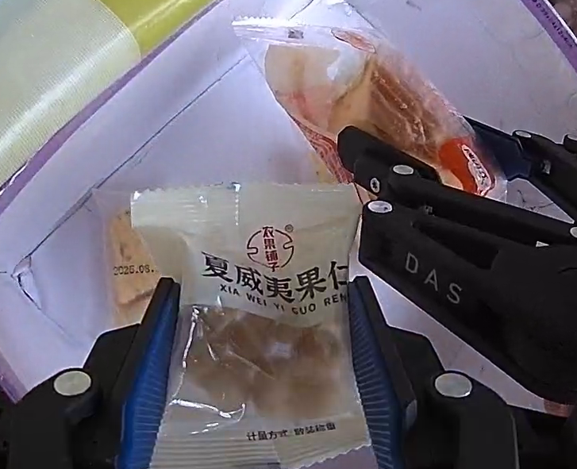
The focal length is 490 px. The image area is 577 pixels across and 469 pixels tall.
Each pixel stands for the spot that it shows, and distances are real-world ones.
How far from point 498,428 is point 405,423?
1.6cm

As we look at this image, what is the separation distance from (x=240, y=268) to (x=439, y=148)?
0.098 meters

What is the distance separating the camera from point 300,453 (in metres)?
0.111

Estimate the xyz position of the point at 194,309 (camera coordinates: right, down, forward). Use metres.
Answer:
(-0.024, 0.020, 0.126)

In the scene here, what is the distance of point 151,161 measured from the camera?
0.839 feet

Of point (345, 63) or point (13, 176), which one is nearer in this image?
point (13, 176)

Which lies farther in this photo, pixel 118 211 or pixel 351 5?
pixel 351 5

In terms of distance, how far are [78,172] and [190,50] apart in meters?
0.069

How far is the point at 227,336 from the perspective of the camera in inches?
4.85

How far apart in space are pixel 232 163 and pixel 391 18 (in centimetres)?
16.2

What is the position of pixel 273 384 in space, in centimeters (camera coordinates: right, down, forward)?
(-0.3, 3.7, 11.8)

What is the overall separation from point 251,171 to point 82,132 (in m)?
0.135

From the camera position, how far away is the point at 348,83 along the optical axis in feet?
0.624

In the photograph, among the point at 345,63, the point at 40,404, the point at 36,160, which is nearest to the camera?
the point at 40,404

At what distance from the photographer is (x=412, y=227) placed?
127 mm

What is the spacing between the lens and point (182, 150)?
26.3cm

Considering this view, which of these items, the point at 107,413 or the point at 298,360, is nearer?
the point at 107,413

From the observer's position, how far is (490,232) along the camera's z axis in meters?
0.133

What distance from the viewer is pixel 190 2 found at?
0.452 feet

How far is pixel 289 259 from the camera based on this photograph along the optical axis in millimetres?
131

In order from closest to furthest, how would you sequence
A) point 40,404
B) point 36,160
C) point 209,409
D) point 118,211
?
point 40,404 → point 209,409 → point 36,160 → point 118,211

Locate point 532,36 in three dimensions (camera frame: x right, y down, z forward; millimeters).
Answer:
(158, -120, 265)

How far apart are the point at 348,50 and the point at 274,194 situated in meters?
0.090
